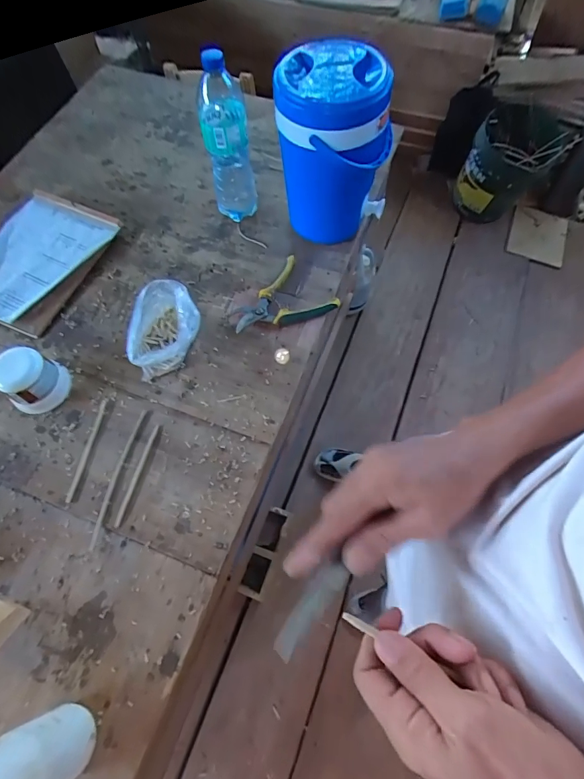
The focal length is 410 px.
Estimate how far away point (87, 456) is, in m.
0.63
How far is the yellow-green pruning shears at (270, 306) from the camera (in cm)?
70.8
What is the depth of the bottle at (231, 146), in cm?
71.0
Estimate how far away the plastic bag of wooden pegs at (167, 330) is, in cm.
66.4
